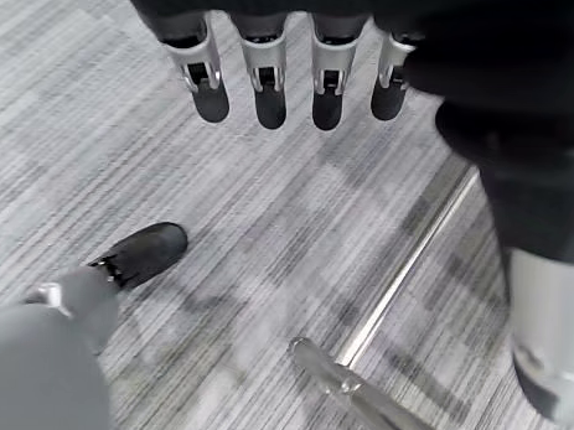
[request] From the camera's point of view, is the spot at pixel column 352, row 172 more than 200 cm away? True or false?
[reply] false
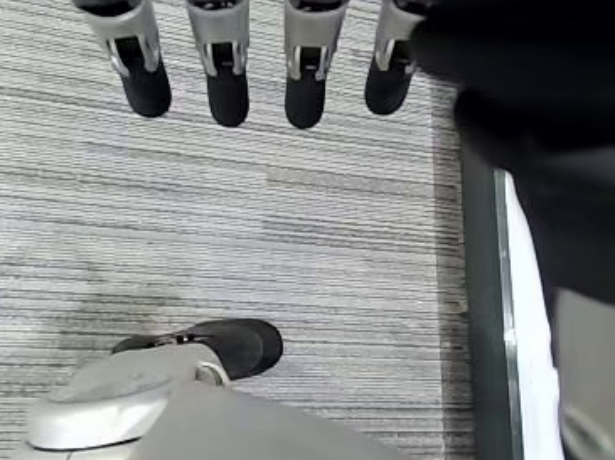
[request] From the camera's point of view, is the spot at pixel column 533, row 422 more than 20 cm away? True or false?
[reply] true
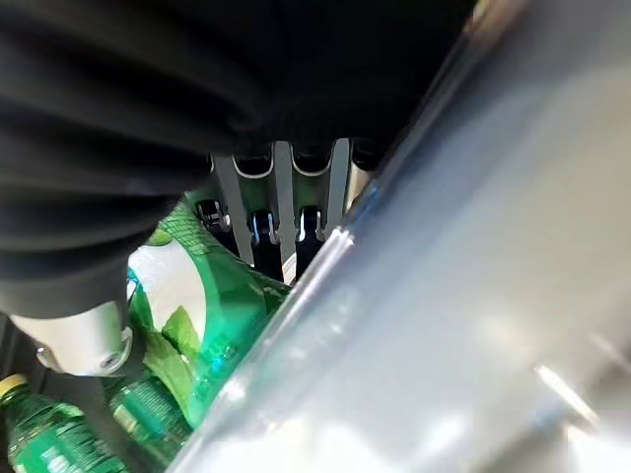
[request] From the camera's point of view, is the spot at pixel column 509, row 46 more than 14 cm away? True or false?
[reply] false
